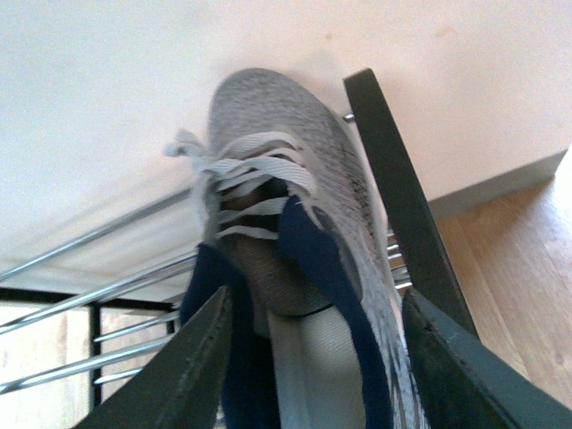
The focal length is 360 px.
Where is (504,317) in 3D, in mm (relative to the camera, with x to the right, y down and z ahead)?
(390, 177, 630)

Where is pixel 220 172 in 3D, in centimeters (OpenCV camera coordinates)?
(-2.9, -2.1, 15.8)

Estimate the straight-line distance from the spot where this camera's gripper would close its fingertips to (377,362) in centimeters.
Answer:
3.3

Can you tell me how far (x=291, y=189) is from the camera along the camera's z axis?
142mm

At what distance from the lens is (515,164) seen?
0.565m

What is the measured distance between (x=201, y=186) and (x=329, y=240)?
6.5 centimetres

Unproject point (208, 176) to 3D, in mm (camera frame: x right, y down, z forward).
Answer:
(-35, -19, 159)

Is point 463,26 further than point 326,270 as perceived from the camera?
Yes

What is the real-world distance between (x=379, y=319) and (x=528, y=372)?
2.073ft

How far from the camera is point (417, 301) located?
3.57 inches

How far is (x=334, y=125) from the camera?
0.204 m

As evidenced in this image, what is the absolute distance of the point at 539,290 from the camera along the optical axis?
0.619 metres

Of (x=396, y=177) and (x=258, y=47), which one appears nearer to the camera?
(x=396, y=177)

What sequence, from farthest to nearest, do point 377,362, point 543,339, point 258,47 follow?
point 543,339 > point 258,47 > point 377,362

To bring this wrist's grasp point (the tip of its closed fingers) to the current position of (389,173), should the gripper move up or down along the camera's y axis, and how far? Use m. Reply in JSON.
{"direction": "up", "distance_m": 0.046}

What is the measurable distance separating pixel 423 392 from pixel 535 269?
0.684 m

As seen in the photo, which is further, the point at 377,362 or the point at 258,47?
the point at 258,47

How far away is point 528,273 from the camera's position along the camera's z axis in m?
0.632

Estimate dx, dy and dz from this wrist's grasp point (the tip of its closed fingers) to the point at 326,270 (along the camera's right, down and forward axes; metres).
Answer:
(0.007, -0.004, 0.027)

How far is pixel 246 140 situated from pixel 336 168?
0.045m

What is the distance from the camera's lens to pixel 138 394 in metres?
0.061

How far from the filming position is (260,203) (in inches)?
6.17

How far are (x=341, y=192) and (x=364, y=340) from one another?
0.069m

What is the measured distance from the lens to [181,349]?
0.238ft

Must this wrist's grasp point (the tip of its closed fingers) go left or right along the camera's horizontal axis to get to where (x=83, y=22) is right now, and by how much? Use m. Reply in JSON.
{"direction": "left", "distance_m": 0.131}

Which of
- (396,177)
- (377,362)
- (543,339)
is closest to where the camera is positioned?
(377,362)

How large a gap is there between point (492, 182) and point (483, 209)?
0.099 m
